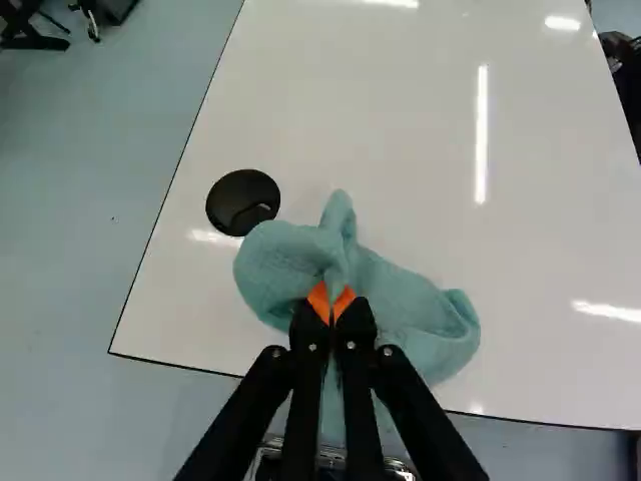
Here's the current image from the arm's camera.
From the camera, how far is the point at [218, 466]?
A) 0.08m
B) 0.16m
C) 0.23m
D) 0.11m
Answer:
A
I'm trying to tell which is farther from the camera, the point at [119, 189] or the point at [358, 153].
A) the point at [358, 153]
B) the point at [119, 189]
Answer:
B
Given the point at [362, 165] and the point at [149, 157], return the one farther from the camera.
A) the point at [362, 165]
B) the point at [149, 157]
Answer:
B
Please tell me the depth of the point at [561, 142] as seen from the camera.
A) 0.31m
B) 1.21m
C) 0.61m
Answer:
A
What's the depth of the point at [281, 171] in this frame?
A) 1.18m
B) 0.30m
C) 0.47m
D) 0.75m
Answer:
B
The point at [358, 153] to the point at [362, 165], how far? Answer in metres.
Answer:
0.02m.
